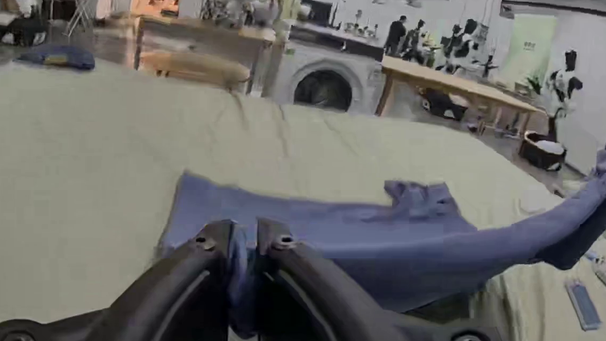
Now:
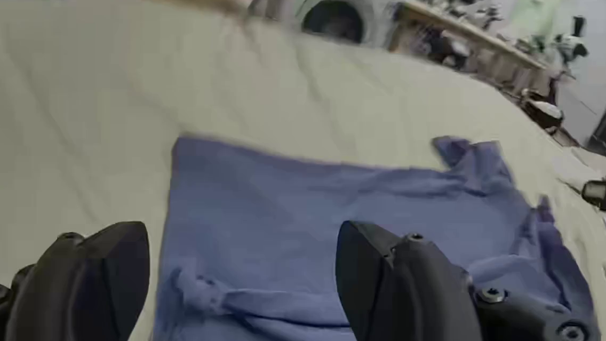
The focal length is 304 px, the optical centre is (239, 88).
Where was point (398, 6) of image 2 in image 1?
[383, 71]
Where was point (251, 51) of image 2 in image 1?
[239, 120]
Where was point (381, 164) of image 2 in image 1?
[332, 200]
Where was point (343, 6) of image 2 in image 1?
[332, 75]
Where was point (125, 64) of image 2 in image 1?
[141, 130]
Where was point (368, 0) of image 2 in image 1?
[354, 69]
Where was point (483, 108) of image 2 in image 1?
[452, 154]
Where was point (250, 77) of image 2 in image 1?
[235, 140]
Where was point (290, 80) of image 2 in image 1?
[268, 142]
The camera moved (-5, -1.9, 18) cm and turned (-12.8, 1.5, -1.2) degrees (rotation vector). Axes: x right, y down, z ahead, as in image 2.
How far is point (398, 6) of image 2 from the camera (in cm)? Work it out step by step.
Same point in image 1: (383, 71)
Lens distortion: too large to triangulate
Depth ≈ 143.8 cm
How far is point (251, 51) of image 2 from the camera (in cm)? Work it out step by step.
Same point in image 1: (239, 120)
Lens distortion: small
Corrected for the turn = (239, 120) rotated by (12.8, -1.5, 1.2) degrees = (231, 52)
Disparity in x = 231 - 251 = -20 px
Pixels from centre = 231 - 239 = -8 px
Depth = (focal length · move right - pixels from centre · move ahead) / disparity = (304 · (-5) - (-8) · 18) / (-20) = (-1520 - (-144)) / (-20) = -1376 / (-20) = 68.8 cm
